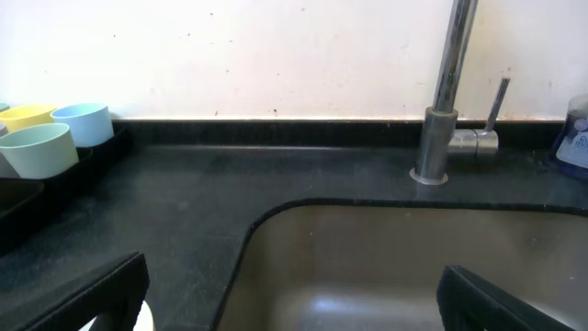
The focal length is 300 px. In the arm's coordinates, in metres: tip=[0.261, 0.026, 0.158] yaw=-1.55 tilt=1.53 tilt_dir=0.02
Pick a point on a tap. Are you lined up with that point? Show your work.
Tap: pixel (448, 83)
Spot straight below the gripper: below the picture
Error right in the picture ≈ 0.171 m
Error up in the picture ≈ 0.282 m
Picture right, in the arm's axes = (cos(yaw), sin(yaw)) = (cos(-1.55), sin(-1.55)) = (0.021, -1.000)
Picture up, in the arm's axes = (-sin(yaw), cos(yaw)) = (1.000, 0.021)
Move = error right × picture right + error up × picture up = 0.171 × (0.021, -1.000) + 0.282 × (1.000, 0.021) = (0.286, -0.165) m
Target = tip + move = (0.261, 0.026) + (0.286, -0.165) = (0.547, -0.139) m
Distance to move = √(0.286² + (-0.165)²) = 0.330 m
Lined up (within 0.02 m)? 0.330 ≥ 0.02, so no
